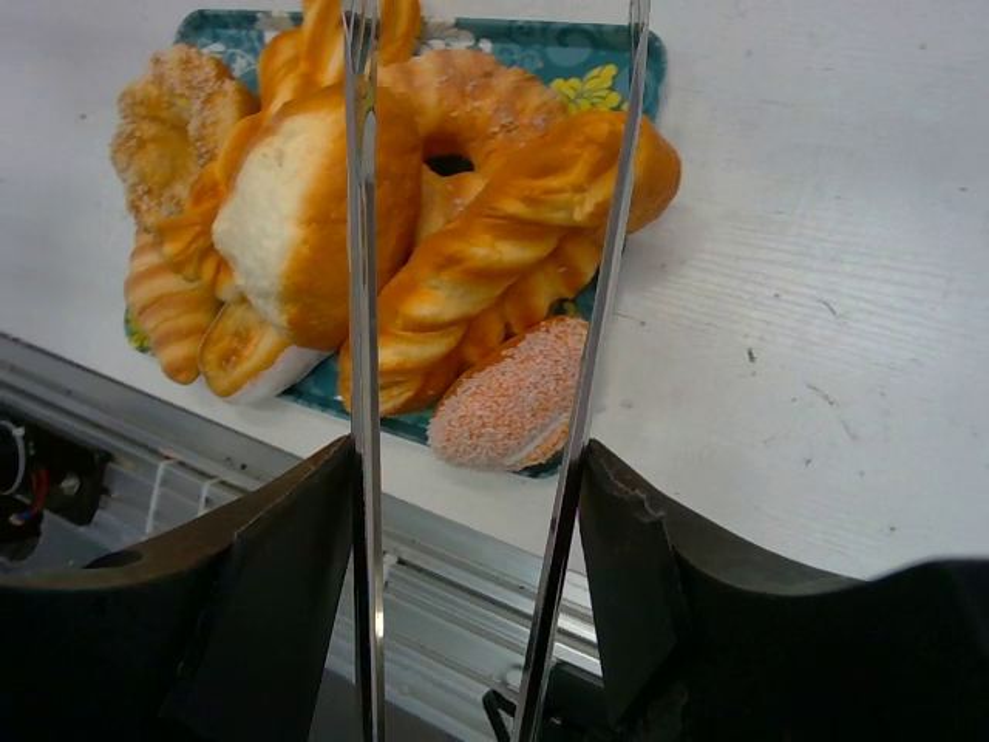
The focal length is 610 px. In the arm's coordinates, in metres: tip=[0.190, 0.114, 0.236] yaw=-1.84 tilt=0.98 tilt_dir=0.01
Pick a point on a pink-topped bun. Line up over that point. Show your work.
Pink-topped bun: at (502, 418)
Spot straight below the gripper: (625, 422)
Error right in the image ≈ -0.052 m
Error up in the image ≈ 0.003 m
Image right, in the arm's axes = (cos(yaw), sin(yaw)) = (cos(-1.84), sin(-1.84)) = (-0.266, -0.964)
Image up, in the arm's axes = (-sin(yaw), cos(yaw)) = (0.964, -0.266)
Move = error right × image right + error up × image up = -0.052 × (-0.266, -0.964) + 0.003 × (0.964, -0.266) = (0.017, 0.049) m
Goal = tip + move = (0.190, 0.114) + (0.017, 0.049) = (0.207, 0.163) m
Length of the move = √(0.017² + 0.049²) = 0.052 m
Lined up already (within 0.02 m)? 0.052 ≥ 0.02, so no
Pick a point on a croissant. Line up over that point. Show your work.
Croissant: at (173, 309)
Spot straight below the gripper: (625, 422)
Error right in the image ≈ -0.304 m
Error up in the image ≈ 0.074 m
Image right, in the arm's axes = (cos(yaw), sin(yaw)) = (cos(-1.84), sin(-1.84)) = (-0.266, -0.964)
Image up, in the arm's axes = (-sin(yaw), cos(yaw)) = (0.964, -0.266)
Move = error right × image right + error up × image up = -0.304 × (-0.266, -0.964) + 0.074 × (0.964, -0.266) = (0.152, 0.273) m
Goal = tip + move = (0.190, 0.114) + (0.152, 0.273) = (0.342, 0.387) m
Length of the move = √(0.152² + 0.273²) = 0.312 m
Lined up already (within 0.02 m)? 0.312 ≥ 0.02, so no
